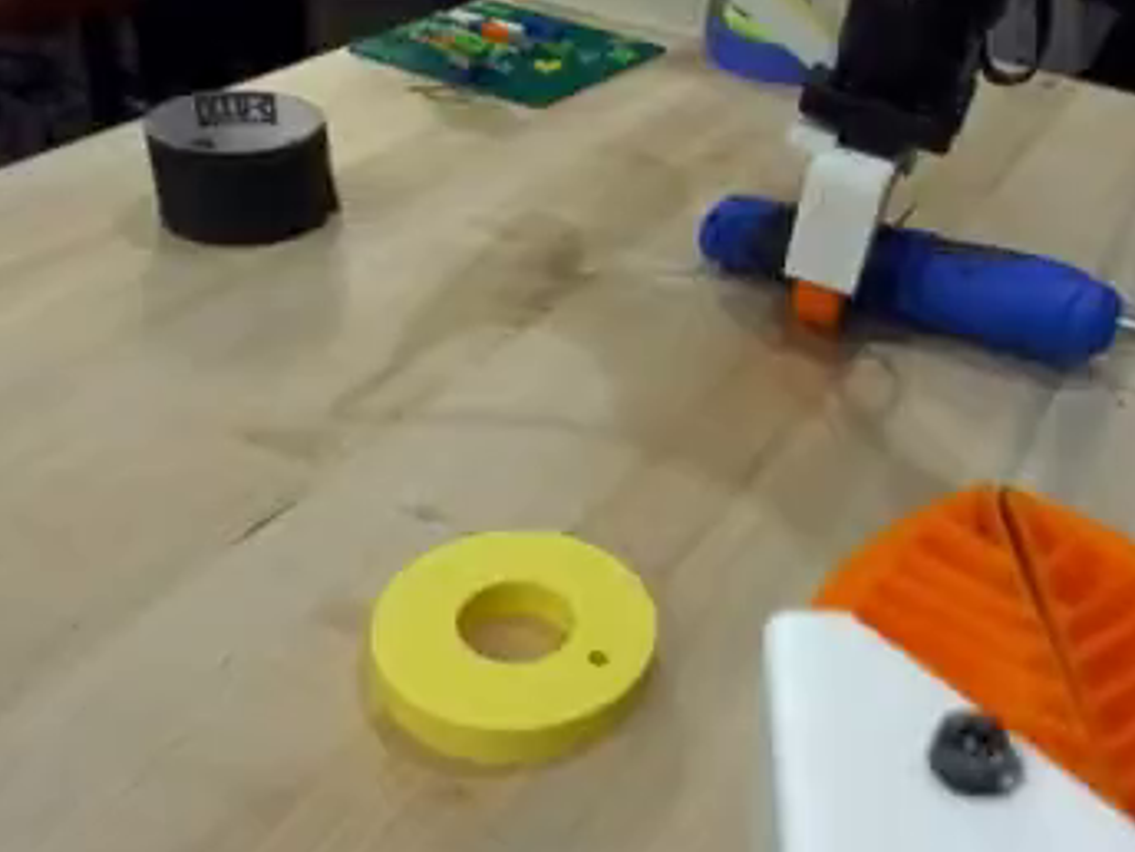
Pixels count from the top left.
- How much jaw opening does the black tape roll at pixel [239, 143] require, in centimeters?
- roughly 7.9 cm
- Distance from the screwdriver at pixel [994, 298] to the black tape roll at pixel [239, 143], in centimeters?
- That's roughly 36.3 cm.
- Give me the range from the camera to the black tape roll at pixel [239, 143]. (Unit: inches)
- 22.5 in.
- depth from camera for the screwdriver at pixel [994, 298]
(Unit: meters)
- It's about 0.546 m away.
